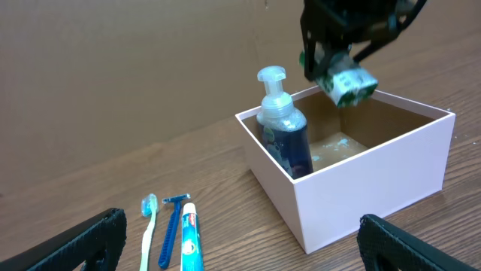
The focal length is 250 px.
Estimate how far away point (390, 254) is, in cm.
7.5
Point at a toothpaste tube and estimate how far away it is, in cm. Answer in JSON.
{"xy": [191, 260], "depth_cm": 27.0}
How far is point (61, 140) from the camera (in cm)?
55.2
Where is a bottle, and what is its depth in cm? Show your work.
Pixel: (281, 120)
Edge pixels: (260, 128), (304, 116)
Span in pixels = sqrt((304 - 260)**2 + (128 - 116)**2) = 46 px
Physical span ~ 5.8 cm
Distance = focal length * physical span / span in pixels = 250 * 5.8 / 46 = 31.5 cm
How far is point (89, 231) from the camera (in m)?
0.073
